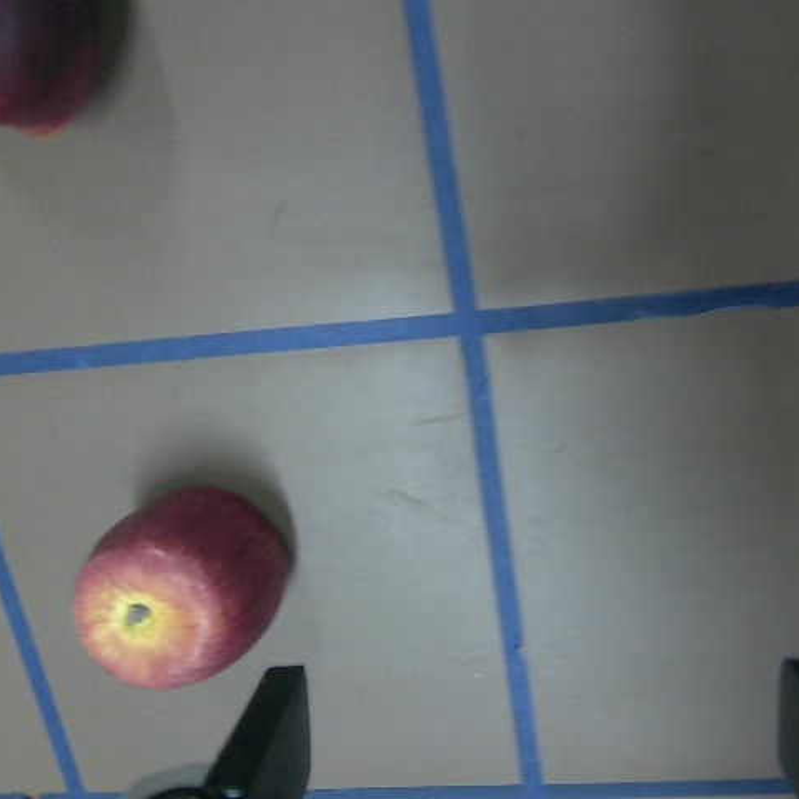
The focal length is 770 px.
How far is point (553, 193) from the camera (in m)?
0.295
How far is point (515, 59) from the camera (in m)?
0.283
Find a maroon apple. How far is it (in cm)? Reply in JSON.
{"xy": [25, 60], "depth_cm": 24.6}
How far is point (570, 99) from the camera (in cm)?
28.5
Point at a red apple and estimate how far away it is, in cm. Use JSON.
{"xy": [180, 585], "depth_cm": 29.5}
